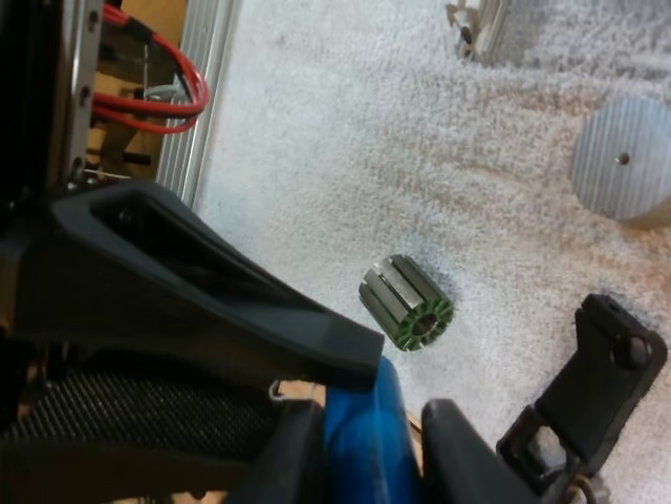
Q1. Tell me the distance from the viewpoint to the silver disc at (x=624, y=158). Tell me briefly.
A1. 25.8 cm from the camera.

Q2. Looking at this photo, what's the depth of the surface at (x=225, y=288)? Tell me briefly.
A2. Around 14.7 cm.

Q3. Pick the nearer of the surface at (x=261, y=85) and the surface at (x=412, y=236). Tell me briefly.
A3. I'd say the surface at (x=412, y=236).

